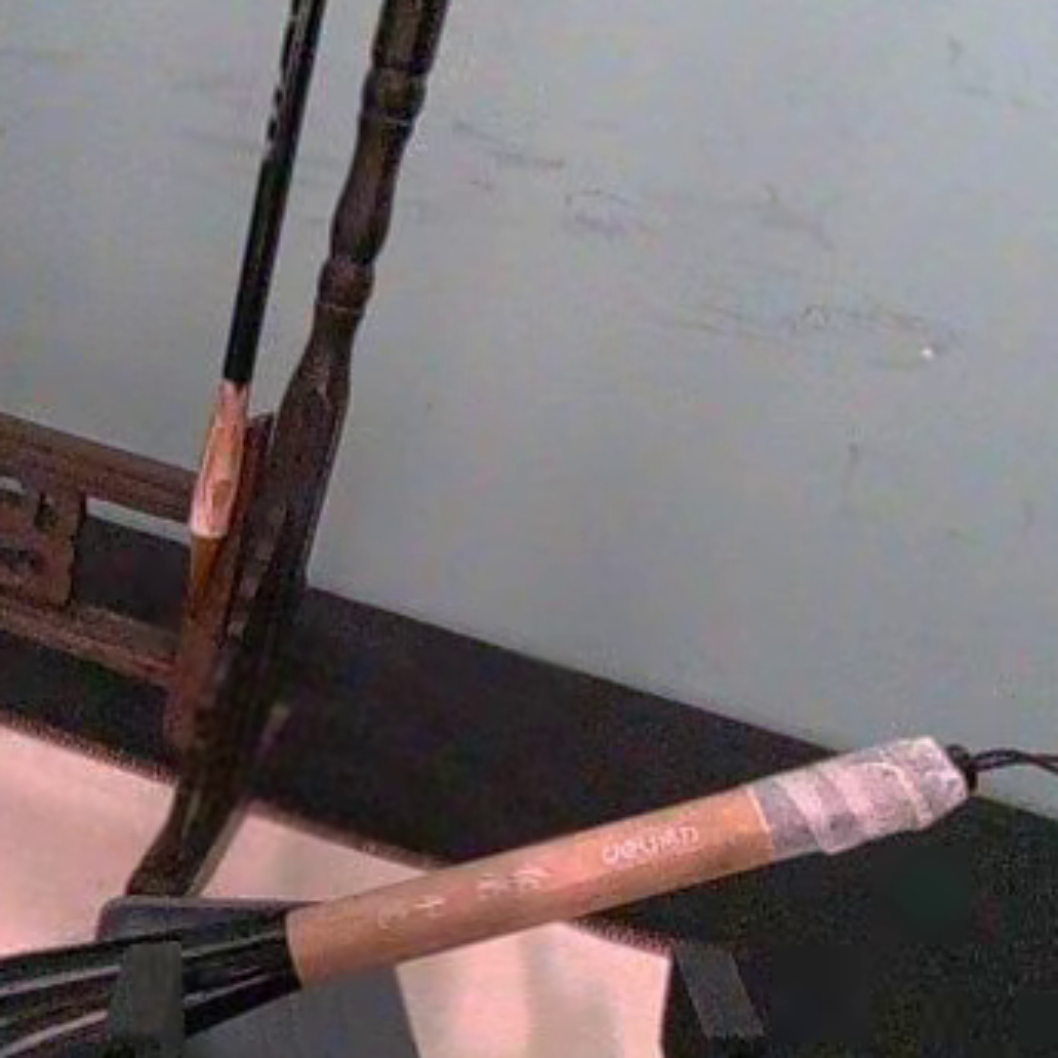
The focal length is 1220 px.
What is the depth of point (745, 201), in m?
0.403
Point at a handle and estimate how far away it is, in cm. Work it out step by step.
Pixel: (825, 807)
Edges: (294, 954), (964, 769)
Size in the image = √((964 − 294)² + (954 − 769)²) = 695 px
Actual size ≈ 11.3 cm
Distance from the camera = focal length × actual size ÷ size in the image = 1220 × 11.3 ÷ 695 = 19.8 cm
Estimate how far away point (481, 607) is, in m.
0.487
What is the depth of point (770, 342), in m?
0.420
